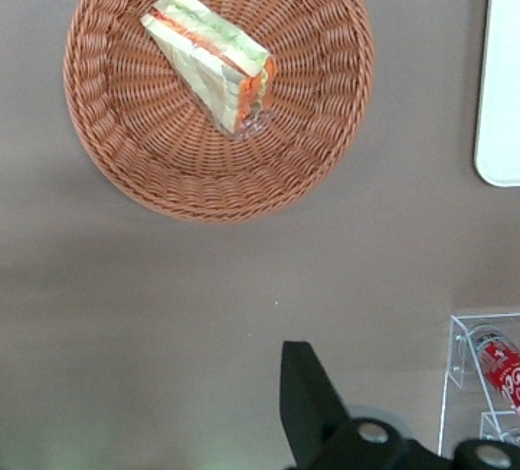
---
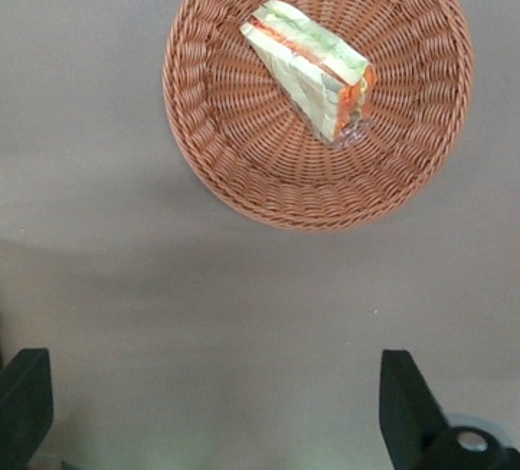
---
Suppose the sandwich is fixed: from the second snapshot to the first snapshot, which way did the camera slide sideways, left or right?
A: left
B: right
B: right

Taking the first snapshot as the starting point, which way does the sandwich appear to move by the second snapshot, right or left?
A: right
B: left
A: right

